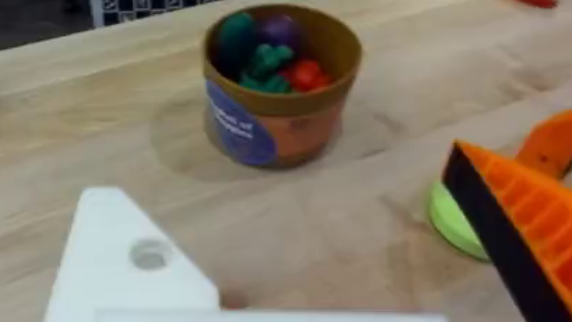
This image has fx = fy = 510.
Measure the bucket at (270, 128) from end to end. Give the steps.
Real span ≈ 15.7 cm
Edges: (282, 4), (282, 167)
Apparent span = 167 − 4 = 163 px
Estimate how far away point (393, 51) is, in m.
0.606
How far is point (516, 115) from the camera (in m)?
0.523
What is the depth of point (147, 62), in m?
0.598
